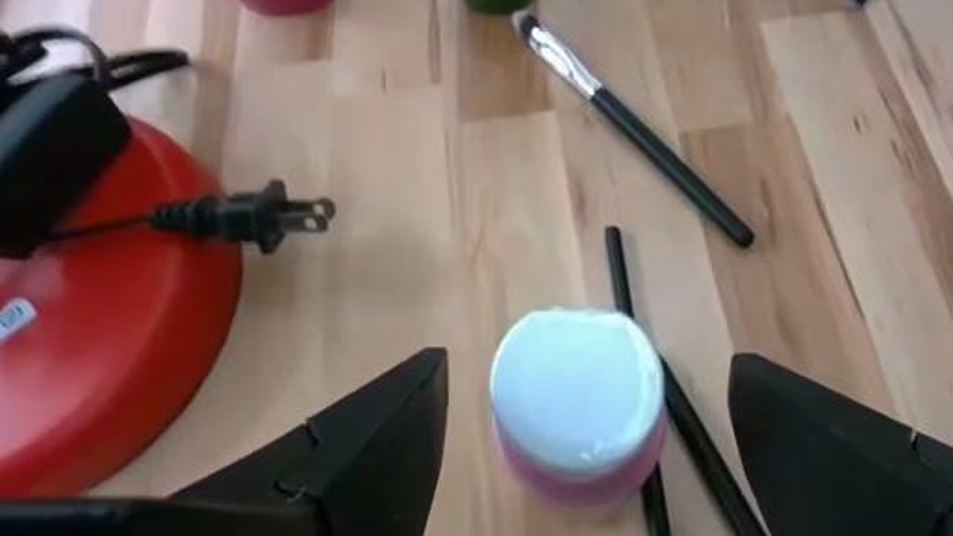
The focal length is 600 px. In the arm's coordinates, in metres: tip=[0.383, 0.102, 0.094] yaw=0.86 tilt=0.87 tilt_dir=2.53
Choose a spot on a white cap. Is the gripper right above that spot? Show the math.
White cap: pixel (577, 364)
Where the gripper would land: (593, 389)
Offset right in the picture ≈ -0.002 m
Offset up in the picture ≈ -0.001 m
Picture right, in the arm's axes = (cos(yaw), sin(yaw)) = (cos(0.86), sin(0.86)) = (0.652, 0.758)
Picture up, in the arm's axes = (-sin(yaw), cos(yaw)) = (-0.758, 0.652)
Move = offset right × picture right + offset up × picture up = -0.002 × (0.652, 0.758) + (-0.001) × (-0.758, 0.652) = (-0.001, -0.002) m
New position = tip + move = (0.383, 0.102) + (-0.001, -0.002) = (0.382, 0.100) m
Length of the move = √((-0.001)² + (-0.002)²) = 0.002 m
Lined up (within 0.02 m)? 0.002 < 0.02, so yes
